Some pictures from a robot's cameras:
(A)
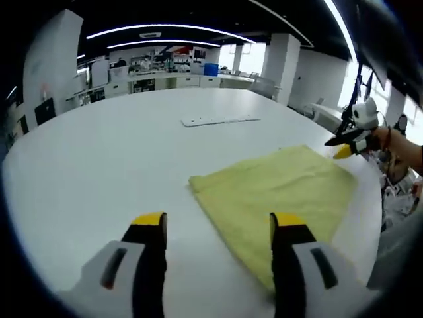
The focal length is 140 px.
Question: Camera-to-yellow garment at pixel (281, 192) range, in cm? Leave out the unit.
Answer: 21.3

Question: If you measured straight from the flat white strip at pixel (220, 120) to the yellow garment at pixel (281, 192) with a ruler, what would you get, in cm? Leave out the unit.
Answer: 29.5

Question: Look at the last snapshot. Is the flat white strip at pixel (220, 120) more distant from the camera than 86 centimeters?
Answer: No.

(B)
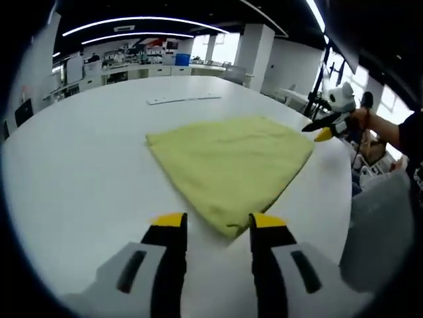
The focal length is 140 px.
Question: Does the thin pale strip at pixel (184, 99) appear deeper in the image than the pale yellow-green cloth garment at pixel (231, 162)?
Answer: Yes.

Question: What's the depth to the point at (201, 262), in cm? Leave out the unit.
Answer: 10.5

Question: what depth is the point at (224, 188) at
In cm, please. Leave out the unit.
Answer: 18.3

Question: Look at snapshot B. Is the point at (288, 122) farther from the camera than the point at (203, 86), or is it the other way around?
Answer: point at (203, 86)

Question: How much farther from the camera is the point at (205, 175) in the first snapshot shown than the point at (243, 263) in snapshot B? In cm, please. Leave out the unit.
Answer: 12.3

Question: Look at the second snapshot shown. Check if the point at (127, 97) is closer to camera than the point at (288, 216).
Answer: No.

